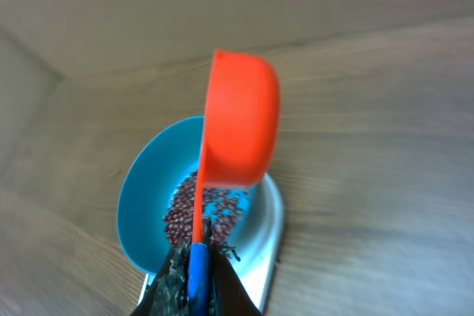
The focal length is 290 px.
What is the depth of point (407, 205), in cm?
26.2
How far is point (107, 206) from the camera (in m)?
0.500
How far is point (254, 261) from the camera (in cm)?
29.0
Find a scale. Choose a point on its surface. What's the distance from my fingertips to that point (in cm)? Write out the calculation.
Where the fingertips would meet: pixel (205, 261), depth ≈ 9.5 cm
Scale: pixel (255, 241), depth ≈ 28.4 cm
Forward = object depth - fingertip depth = 28.4 - 9.5 = 18.9 cm
Right of the fingertips ≈ 5.0 cm
Down from the fingertips ≈ 5.0 cm
Total distance = √(forward² + right² + down²) = √(18.9² + 5.0² + 5.0²) = 20.2 cm
